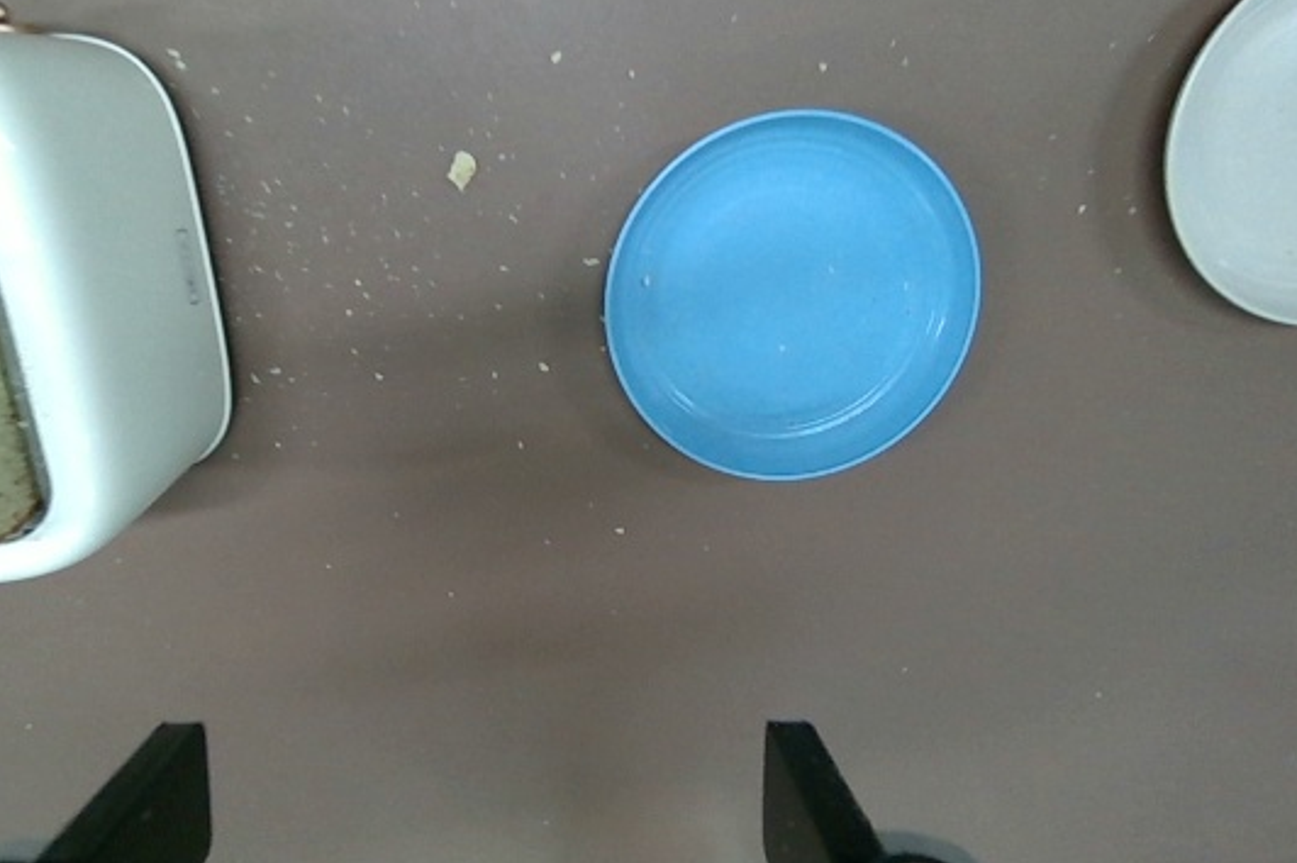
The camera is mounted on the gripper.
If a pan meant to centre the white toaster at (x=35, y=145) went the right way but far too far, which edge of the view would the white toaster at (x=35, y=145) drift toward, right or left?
right
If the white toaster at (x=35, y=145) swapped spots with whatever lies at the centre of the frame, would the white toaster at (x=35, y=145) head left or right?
right
